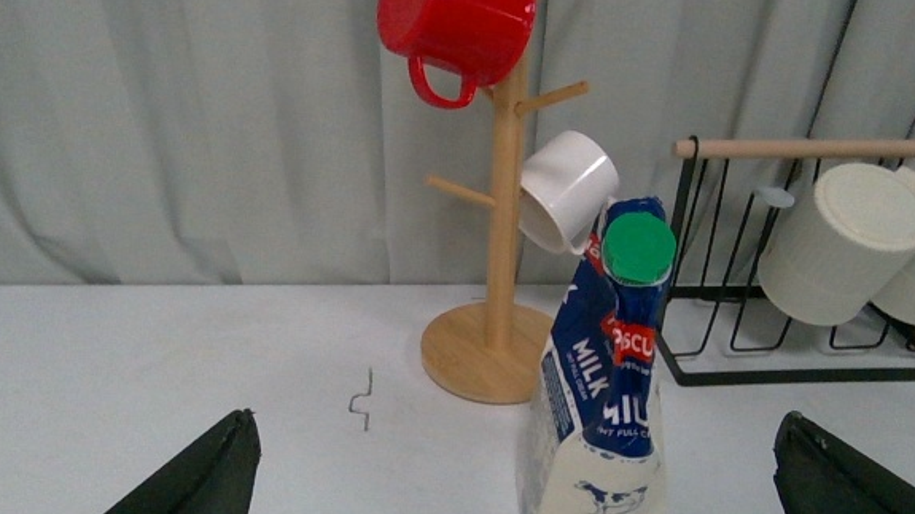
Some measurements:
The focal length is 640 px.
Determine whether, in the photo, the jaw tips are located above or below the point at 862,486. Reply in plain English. In the photo, the jaw tips are above the point at 862,486.
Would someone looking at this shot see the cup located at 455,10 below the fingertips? No.
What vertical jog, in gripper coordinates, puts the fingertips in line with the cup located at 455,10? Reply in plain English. The gripper's vertical error to the cup located at 455,10, expressed in its own frame, is 3 cm up.
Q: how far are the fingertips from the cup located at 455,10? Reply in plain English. From the end effector fingertips to the cup located at 455,10 it is 29 cm.
